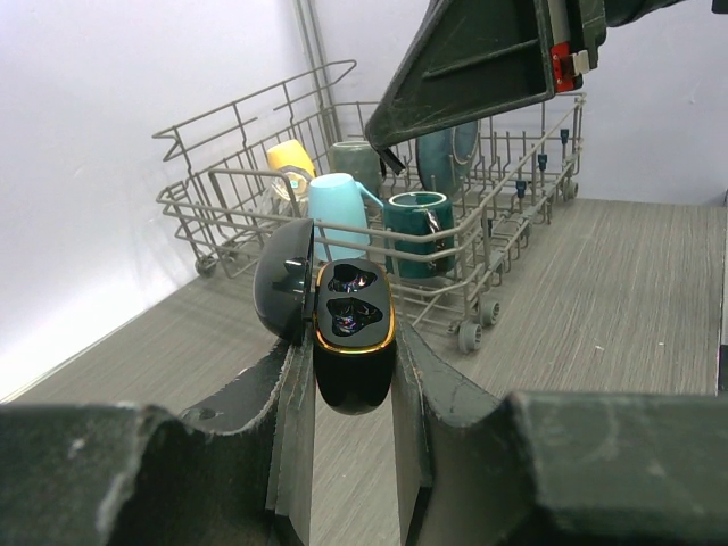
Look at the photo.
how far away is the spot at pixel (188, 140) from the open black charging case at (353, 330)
Around 71.5 cm.
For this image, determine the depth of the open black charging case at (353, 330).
Around 12.0 cm.
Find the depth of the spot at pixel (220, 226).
Around 76.8 cm.
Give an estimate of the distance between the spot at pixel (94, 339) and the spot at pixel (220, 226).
Around 26.0 cm.
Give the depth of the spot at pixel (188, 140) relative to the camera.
Around 73.0 cm.
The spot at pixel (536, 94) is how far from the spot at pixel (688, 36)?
Around 58.2 cm.
